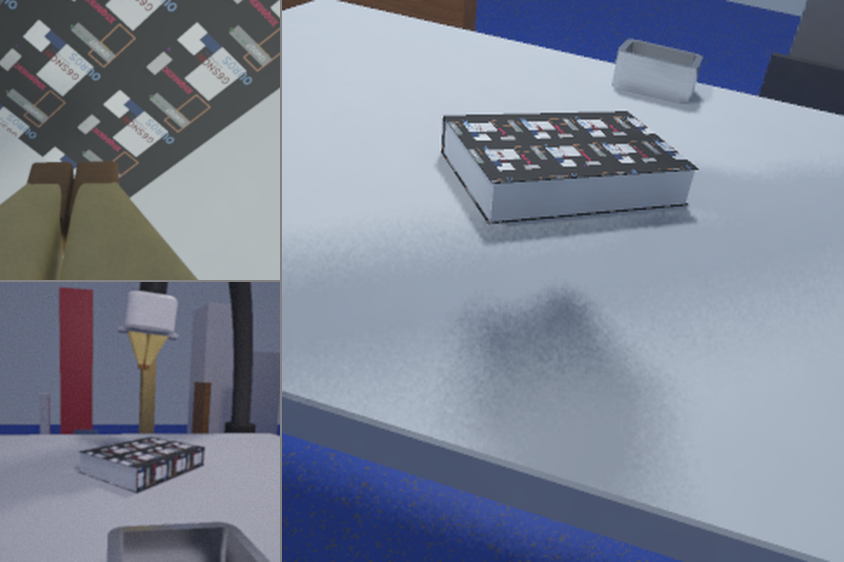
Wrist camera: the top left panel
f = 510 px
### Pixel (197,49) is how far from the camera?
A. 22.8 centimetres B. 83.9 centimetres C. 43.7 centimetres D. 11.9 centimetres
A

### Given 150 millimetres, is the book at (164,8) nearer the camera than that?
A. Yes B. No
B

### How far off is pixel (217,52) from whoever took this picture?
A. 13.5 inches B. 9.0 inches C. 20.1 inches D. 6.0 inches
B

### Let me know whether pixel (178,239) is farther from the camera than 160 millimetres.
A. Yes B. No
A

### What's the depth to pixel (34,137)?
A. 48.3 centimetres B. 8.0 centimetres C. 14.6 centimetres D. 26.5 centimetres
D

